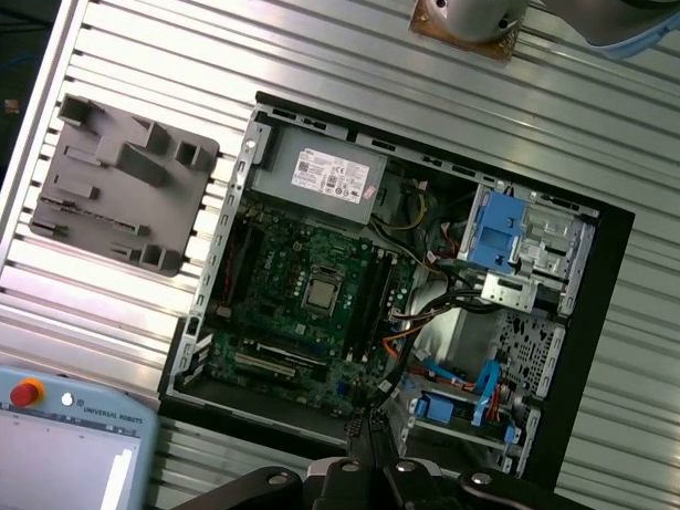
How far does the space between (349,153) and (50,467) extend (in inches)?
22.65

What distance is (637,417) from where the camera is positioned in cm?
63.7

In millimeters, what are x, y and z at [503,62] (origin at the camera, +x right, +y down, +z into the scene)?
(244, -287, 651)

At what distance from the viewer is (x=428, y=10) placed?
63.3 centimetres

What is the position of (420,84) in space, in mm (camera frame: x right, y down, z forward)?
(119, -251, 647)

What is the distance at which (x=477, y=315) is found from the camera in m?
0.640

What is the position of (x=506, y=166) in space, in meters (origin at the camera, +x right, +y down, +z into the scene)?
(0.248, -0.131, 0.648)

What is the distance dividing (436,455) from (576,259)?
0.913 ft

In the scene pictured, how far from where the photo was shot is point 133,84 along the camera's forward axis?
2.079 ft

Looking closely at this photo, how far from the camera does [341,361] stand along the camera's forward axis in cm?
61.2

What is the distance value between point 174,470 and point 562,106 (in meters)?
0.782

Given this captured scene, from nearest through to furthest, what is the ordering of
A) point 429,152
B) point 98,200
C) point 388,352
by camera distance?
point 429,152 < point 388,352 < point 98,200

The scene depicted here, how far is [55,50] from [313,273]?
0.490 m

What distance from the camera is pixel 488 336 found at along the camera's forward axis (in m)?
0.640

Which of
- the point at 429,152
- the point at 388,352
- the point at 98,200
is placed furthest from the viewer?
the point at 98,200

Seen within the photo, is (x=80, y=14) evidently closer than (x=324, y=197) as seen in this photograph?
No

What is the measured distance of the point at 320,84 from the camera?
641 millimetres

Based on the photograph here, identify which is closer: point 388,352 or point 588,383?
point 388,352

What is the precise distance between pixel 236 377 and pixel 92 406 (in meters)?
0.190

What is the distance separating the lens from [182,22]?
636mm

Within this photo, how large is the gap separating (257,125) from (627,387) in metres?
0.641

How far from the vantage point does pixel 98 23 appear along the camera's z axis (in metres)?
0.633

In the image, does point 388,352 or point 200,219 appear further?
point 200,219
